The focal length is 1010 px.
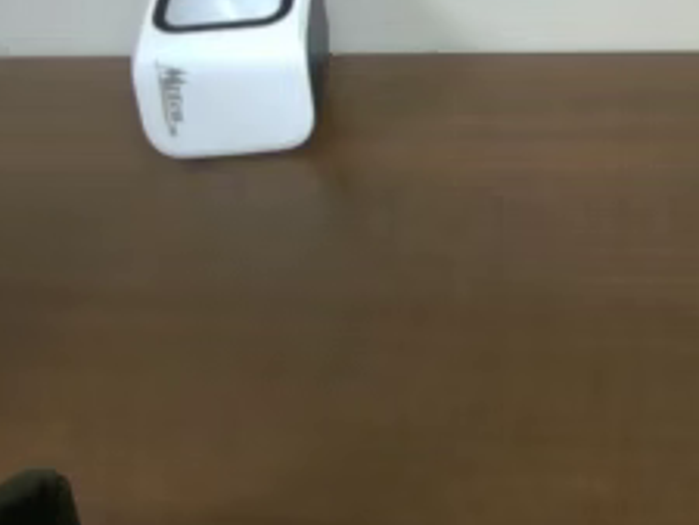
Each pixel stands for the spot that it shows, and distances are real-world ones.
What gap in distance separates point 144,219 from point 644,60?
297 millimetres

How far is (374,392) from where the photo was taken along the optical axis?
0.381 meters

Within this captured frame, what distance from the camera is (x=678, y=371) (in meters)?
0.358

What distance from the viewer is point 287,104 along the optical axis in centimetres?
53.6

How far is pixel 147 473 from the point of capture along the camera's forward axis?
370 millimetres

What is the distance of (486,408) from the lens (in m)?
0.363

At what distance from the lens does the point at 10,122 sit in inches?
25.22

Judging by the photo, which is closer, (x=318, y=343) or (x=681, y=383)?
(x=681, y=383)

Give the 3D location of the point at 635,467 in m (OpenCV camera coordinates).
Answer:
(0.094, 0.068, 0.326)

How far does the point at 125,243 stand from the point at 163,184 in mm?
53

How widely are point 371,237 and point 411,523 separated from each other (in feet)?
0.558

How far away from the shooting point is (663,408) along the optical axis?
0.345 m

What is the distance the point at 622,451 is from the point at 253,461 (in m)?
0.125

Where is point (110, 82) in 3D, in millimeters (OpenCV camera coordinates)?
(-146, -115, 671)

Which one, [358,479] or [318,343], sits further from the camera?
[318,343]

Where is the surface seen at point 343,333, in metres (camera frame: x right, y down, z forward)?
(0.000, 0.028, 0.416)

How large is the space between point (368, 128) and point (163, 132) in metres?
0.106

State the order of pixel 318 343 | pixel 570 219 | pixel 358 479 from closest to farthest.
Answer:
1. pixel 358 479
2. pixel 318 343
3. pixel 570 219

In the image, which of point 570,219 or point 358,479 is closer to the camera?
point 358,479

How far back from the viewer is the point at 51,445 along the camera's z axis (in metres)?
0.392

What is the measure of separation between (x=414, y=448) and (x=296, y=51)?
0.246 meters

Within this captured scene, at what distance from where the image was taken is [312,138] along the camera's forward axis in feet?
1.857

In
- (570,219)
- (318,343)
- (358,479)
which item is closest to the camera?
(358,479)
